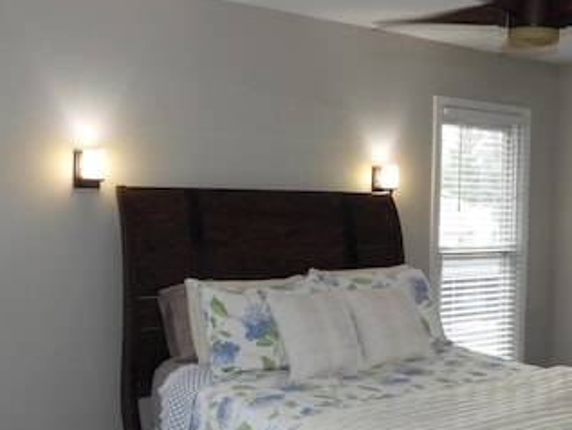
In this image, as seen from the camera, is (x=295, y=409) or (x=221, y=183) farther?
(x=221, y=183)

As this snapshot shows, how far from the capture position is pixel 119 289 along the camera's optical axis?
4.41m

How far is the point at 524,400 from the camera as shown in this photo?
328cm

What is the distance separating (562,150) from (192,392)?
3677 millimetres

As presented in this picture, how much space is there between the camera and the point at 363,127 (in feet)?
17.0

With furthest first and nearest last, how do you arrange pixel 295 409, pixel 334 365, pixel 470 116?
pixel 470 116
pixel 334 365
pixel 295 409

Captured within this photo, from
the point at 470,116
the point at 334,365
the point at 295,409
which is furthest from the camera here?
the point at 470,116

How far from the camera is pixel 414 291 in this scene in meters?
4.48

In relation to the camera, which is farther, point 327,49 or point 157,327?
point 327,49

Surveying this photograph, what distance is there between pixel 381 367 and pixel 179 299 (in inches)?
40.2

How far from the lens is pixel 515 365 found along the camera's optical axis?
158 inches

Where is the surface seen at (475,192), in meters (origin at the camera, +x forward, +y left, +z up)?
(5.73, -1.30, 0.16)

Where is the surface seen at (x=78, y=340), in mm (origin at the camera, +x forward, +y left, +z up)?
(4313, 995, -609)

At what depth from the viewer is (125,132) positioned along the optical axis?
14.4 ft

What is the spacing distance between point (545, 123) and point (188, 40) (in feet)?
9.46

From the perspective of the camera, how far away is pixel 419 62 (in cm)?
540

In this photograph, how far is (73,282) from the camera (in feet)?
14.1

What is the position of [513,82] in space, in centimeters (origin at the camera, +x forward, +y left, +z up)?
(588, -161, 94)

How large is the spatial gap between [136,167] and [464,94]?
7.68 feet

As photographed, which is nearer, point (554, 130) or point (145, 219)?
point (145, 219)

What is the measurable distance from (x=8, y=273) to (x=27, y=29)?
3.69 ft

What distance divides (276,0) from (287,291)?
160 cm

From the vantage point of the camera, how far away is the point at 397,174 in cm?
527
